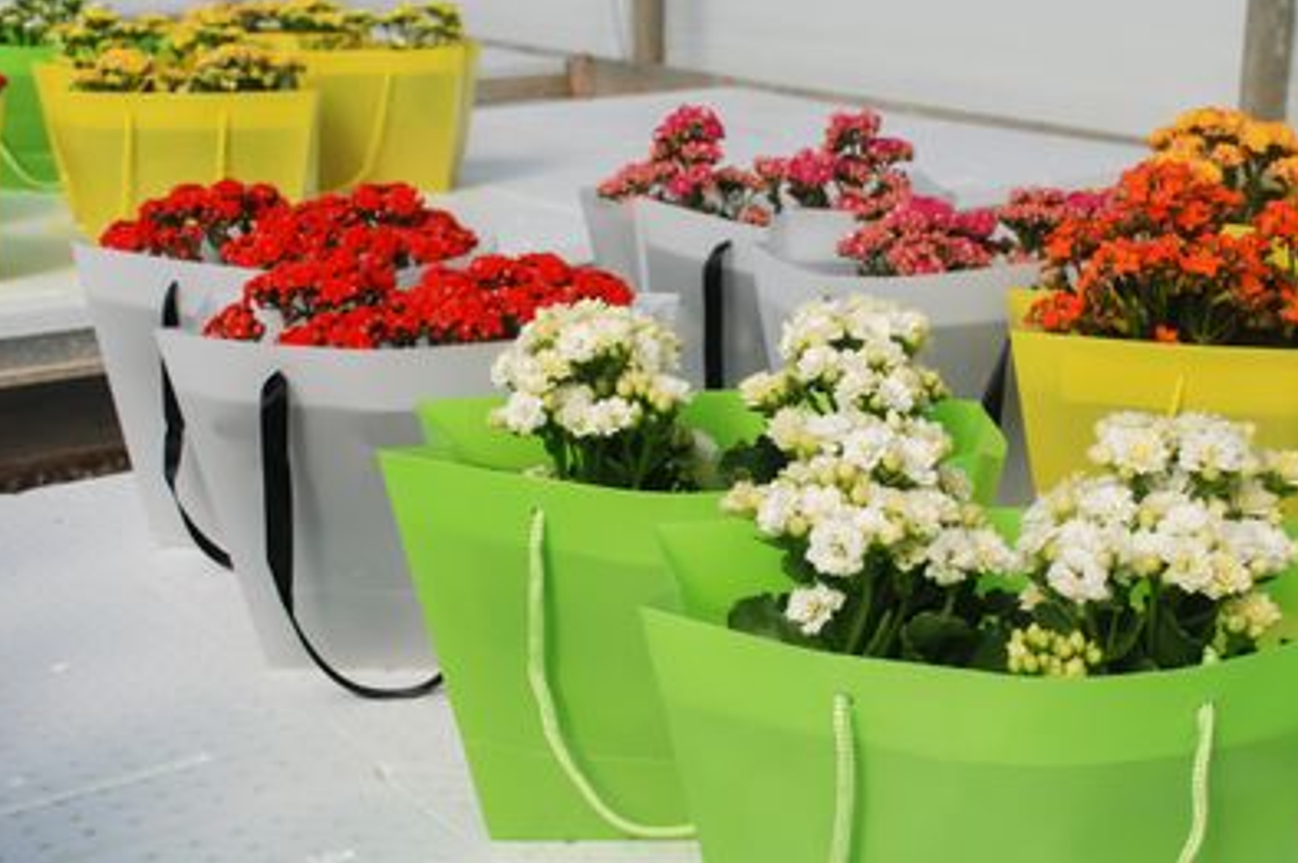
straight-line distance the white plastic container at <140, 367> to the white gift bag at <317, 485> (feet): 0.7
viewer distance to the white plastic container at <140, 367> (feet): 4.9
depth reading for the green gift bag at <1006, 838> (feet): 3.3
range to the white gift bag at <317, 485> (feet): 4.3
